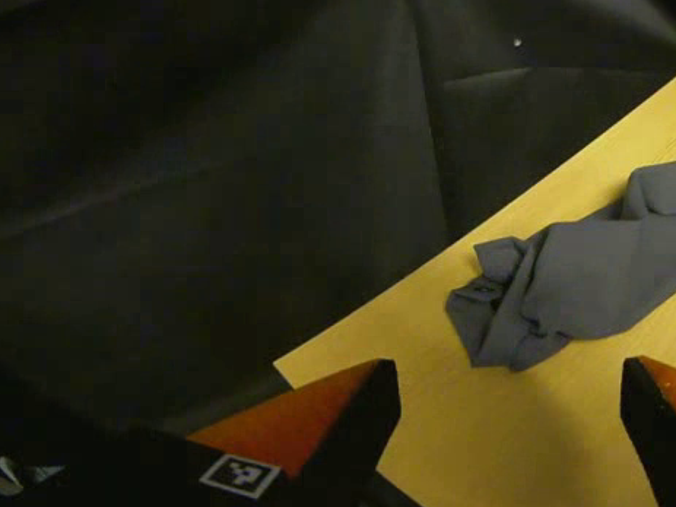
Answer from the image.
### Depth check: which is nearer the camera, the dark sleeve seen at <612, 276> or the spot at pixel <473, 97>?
The dark sleeve seen at <612, 276>, I think.

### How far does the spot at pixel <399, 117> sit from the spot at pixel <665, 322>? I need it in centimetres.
About 56.3 centimetres apart.

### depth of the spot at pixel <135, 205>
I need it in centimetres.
Somewhere near 65.7 centimetres.

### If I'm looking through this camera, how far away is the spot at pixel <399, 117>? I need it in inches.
Depth: 28.2 inches.

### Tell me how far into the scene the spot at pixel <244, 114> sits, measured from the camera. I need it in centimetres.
I'd say 63.6 centimetres.

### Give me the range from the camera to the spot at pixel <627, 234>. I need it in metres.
It's 0.281 metres away.

